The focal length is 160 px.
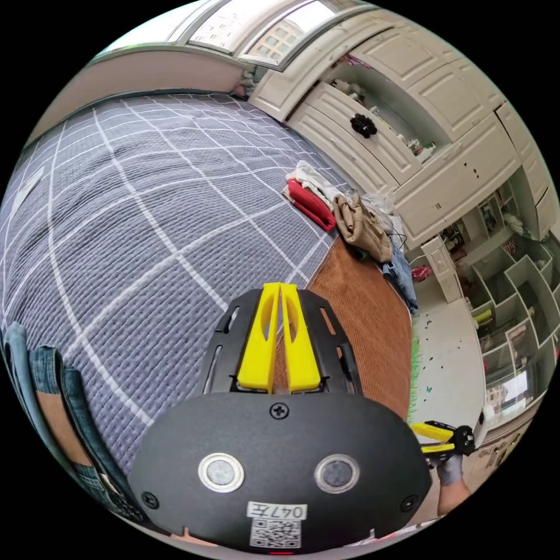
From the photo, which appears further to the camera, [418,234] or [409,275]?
[418,234]

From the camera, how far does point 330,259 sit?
0.72 m

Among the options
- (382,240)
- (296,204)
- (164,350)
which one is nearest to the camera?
(164,350)

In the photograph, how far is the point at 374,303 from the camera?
2.619 ft

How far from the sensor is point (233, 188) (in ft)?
1.90

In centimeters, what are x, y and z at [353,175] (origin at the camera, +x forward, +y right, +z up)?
(153.6, 82.7, 125.9)

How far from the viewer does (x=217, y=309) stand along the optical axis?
0.35 m

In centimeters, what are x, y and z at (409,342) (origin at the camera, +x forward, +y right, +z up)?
(91.2, 90.6, -40.4)

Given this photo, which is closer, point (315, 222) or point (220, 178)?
point (220, 178)

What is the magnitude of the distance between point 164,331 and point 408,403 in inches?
47.57

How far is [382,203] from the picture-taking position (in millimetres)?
1466

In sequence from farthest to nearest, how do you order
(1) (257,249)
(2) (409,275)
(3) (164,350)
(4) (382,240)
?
(2) (409,275), (4) (382,240), (1) (257,249), (3) (164,350)

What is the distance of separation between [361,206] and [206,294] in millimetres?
955

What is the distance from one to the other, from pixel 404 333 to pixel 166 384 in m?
1.25

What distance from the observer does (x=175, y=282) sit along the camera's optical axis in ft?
1.04

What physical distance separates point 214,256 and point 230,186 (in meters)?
0.36

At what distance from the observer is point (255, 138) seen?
3.085ft

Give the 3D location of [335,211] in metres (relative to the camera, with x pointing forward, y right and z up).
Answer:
(0.849, 0.302, 0.420)

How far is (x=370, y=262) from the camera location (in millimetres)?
986

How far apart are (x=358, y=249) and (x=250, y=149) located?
35.49 inches

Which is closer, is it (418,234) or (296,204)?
(296,204)

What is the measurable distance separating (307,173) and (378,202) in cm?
108.5

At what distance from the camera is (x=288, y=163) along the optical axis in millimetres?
995
